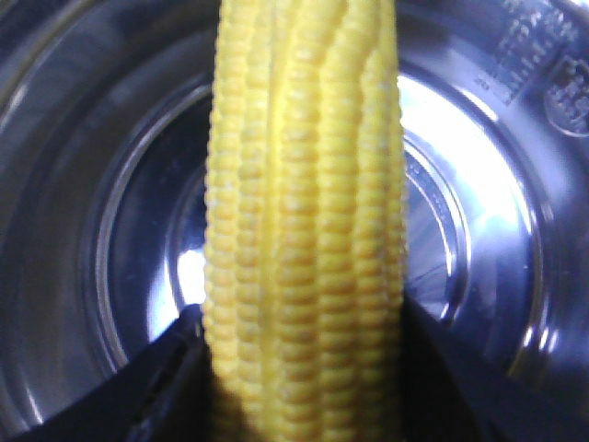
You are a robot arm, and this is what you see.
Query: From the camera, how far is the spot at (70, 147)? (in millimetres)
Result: Depth: 165 mm.
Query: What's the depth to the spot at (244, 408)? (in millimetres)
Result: I'd say 85 mm.
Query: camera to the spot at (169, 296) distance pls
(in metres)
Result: It's about 0.195 m away.
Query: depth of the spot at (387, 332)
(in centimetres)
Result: It's 9.1 cm away.
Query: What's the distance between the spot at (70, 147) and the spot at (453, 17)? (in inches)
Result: That's roughly 5.8 in.
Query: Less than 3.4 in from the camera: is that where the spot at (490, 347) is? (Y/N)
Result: N
